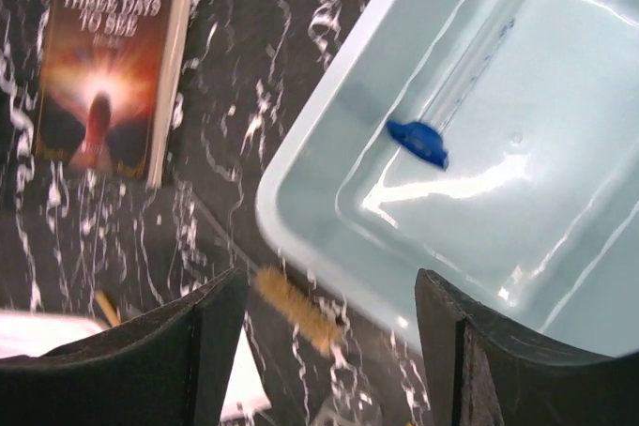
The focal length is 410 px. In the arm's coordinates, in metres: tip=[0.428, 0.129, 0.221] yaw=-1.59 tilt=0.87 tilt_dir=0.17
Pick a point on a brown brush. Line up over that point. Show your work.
Brown brush: pixel (281, 295)
Going straight down, the gripper lands at: (380, 249)
Offset right in the picture ≈ -0.090 m
Offset up in the picture ≈ -0.043 m
Picture right, in the arm's axes = (cos(yaw), sin(yaw)) = (cos(-1.59), sin(-1.59)) = (-0.019, -1.000)
Picture up, in the arm's axes = (-sin(yaw), cos(yaw)) = (1.000, -0.019)
Move = offset right × picture right + offset up × picture up = -0.090 × (-0.019, -1.000) + (-0.043) × (1.000, -0.019) = (-0.041, 0.091) m
New position = tip + move = (0.428, 0.129) + (-0.041, 0.091) = (0.387, 0.220) m
Length of the move = √((-0.041)² + 0.091²) = 0.100 m
Lined up before moving (within 0.02 m)? 0.100 ≥ 0.02, so no
